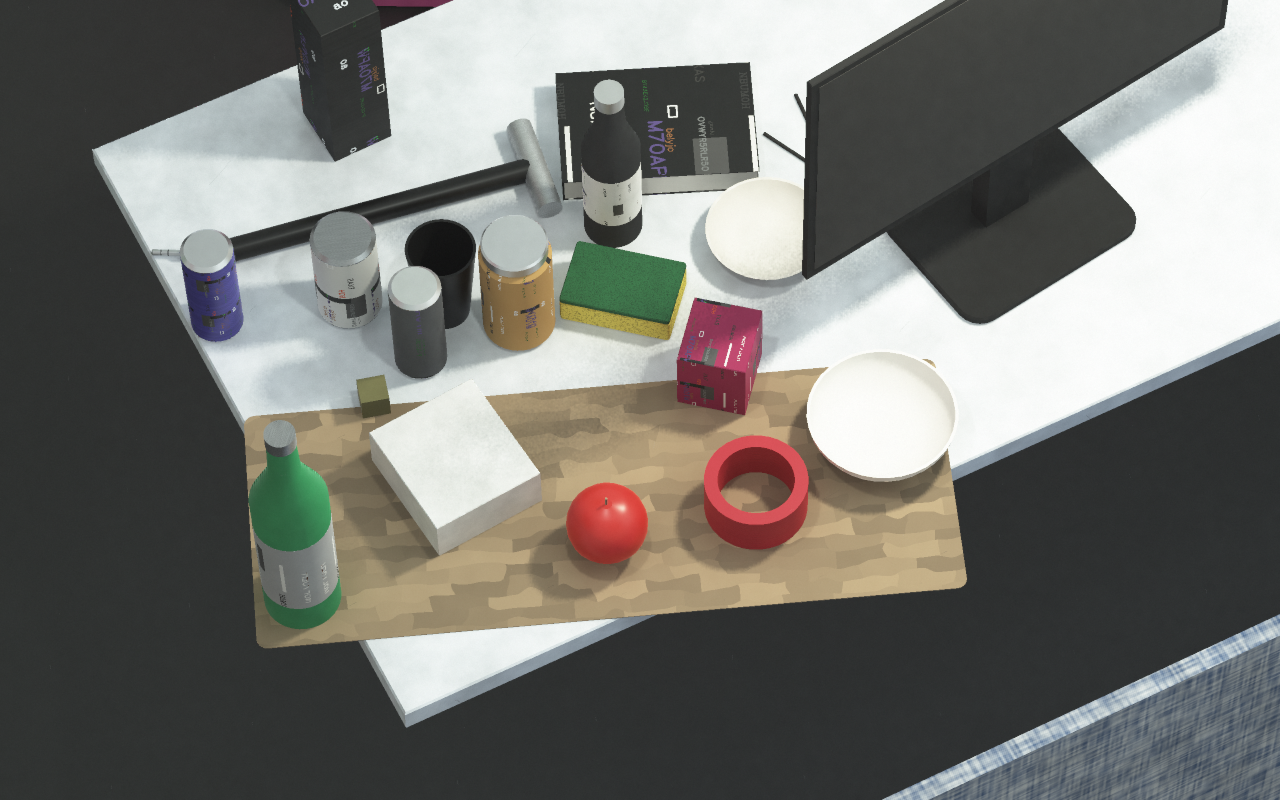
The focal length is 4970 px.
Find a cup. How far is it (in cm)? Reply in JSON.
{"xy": [447, 261], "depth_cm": 501.3}
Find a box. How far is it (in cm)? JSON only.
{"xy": [719, 356], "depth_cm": 490.7}
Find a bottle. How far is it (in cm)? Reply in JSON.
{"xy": [294, 535], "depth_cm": 469.0}
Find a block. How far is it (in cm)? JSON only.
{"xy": [373, 396], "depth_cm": 494.9}
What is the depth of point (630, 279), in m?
5.011
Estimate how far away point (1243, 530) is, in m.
5.643
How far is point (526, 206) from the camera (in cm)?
510.4
